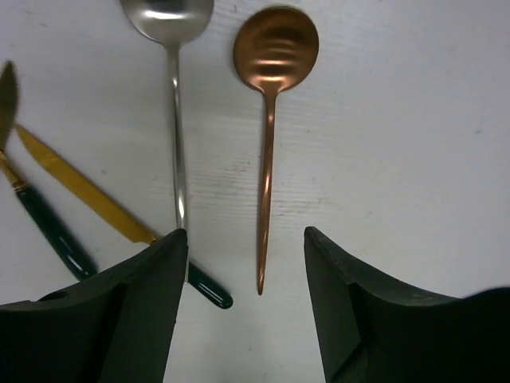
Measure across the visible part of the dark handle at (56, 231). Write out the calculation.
Actual span ≈ 1.4 cm
Edge pixels: (47, 239), (64, 226)
Span in the image = √((64 - 47)² + (239 - 226)²) = 21 px
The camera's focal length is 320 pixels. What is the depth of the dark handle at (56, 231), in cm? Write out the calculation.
Depth = focal length × actual span / span in the image = 320 × 1.4 / 21 = 21.3 cm
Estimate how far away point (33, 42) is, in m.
0.172
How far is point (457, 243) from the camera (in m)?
0.280
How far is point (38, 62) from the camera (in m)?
0.177
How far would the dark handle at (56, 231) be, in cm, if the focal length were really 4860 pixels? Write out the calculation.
Depth = focal length × actual span / span in the image = 4860 × 1.4 / 21 = 324.0 cm
